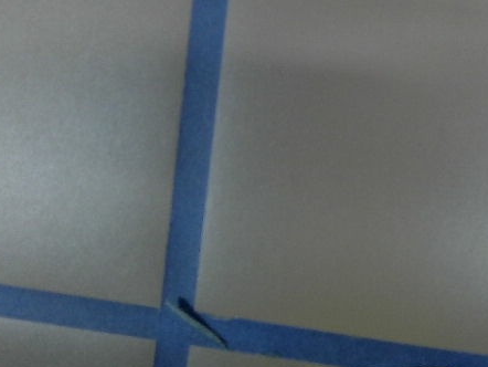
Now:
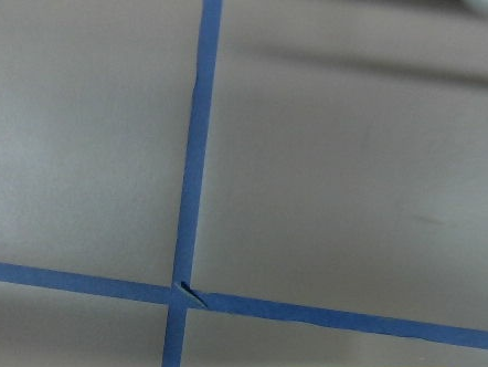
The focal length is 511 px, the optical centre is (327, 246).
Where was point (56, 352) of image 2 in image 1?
out of view
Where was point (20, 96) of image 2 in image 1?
out of view
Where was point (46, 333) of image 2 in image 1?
out of view
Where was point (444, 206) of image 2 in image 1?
out of view
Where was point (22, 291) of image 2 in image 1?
out of view
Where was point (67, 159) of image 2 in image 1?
out of view
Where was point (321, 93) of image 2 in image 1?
out of view
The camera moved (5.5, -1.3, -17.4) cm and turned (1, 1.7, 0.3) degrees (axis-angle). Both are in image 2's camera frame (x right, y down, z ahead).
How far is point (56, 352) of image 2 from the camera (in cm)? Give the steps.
Match in image 1: out of view, so can't triangulate
Depth ~ 29.0 cm
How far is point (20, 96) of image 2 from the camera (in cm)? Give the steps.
Match in image 1: out of view, so can't triangulate
Depth ~ 27.0 cm
